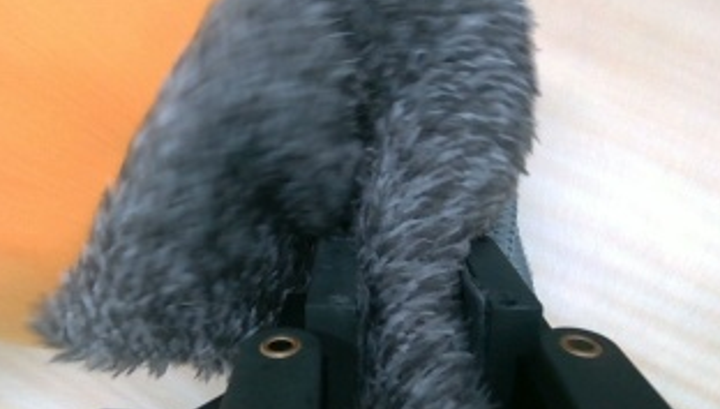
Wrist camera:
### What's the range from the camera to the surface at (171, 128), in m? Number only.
0.091

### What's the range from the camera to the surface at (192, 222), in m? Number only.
0.096

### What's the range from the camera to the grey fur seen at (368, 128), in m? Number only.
0.099

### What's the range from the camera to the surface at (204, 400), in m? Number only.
0.147

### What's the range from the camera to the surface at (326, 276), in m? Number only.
0.085

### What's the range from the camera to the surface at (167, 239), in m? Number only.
0.096

